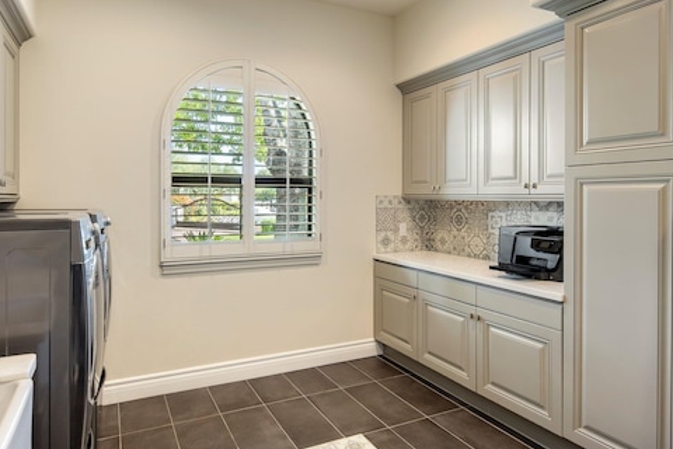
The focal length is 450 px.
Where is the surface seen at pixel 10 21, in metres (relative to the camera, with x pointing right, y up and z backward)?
(-1.68, 1.04, -2.19)

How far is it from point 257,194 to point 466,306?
1.60 m

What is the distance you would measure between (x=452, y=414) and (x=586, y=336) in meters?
1.01

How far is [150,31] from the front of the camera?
2.86 m

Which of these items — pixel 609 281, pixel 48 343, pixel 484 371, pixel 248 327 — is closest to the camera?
pixel 48 343

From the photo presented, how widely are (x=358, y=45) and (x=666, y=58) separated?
224cm

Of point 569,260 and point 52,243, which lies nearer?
point 52,243

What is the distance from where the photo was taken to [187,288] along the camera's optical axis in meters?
3.03

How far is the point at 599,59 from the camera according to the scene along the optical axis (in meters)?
2.08

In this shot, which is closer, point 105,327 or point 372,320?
point 105,327

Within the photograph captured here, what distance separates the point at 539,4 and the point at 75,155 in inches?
107

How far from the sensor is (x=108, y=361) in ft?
9.25

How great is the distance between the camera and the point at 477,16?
299 cm

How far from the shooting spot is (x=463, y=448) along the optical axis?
7.95 ft

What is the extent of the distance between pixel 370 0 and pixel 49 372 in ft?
10.6

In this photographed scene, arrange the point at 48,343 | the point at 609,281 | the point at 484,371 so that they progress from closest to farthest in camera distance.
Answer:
the point at 48,343
the point at 609,281
the point at 484,371

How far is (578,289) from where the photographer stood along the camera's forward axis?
2.19 metres

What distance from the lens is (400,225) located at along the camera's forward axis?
3.88 metres

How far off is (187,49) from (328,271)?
192 cm

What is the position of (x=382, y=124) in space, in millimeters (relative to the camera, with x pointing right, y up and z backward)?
(371, 838, -3759)

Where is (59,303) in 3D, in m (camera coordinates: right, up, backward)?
(-0.96, -0.27, -1.50)

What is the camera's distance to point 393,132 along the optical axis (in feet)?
12.5

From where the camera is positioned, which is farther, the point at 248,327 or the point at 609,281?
the point at 248,327
